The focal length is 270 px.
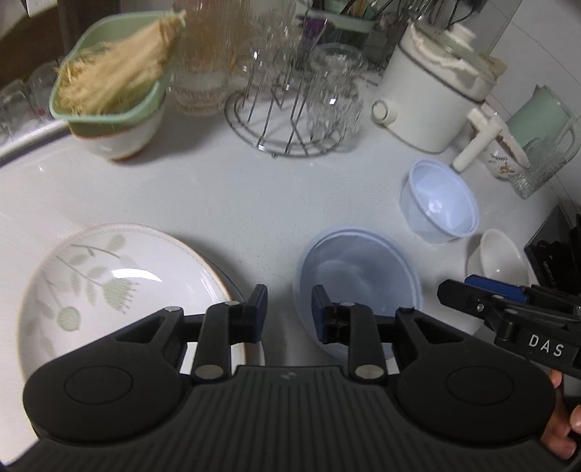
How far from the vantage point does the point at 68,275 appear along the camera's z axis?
16.3 cm

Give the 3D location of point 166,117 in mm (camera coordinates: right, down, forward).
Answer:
(-163, -147, 313)

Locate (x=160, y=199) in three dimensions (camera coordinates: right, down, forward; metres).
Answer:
(-0.132, -0.030, 0.255)

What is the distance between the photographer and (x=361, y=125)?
39.5 centimetres

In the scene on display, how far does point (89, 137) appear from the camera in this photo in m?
0.20

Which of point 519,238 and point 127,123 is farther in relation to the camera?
point 519,238

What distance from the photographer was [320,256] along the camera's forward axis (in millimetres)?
218

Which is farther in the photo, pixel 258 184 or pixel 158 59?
pixel 258 184

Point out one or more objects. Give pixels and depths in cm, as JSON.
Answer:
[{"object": "white counter", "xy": [254, 203], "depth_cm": 27.8}, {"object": "big blue bowl", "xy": [358, 276], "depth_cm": 23.3}, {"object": "leaf plate", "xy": [109, 291], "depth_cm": 18.3}]

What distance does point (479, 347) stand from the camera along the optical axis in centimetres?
6.0

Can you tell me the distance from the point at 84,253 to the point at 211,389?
0.19m

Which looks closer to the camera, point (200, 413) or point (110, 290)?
point (200, 413)

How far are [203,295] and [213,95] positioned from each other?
0.26 m

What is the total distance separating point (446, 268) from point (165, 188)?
13.33 inches

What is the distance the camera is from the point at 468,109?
311 mm

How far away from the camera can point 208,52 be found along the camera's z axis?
0.843ft

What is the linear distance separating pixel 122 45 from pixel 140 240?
17.9 cm

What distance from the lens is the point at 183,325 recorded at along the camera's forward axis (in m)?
0.09
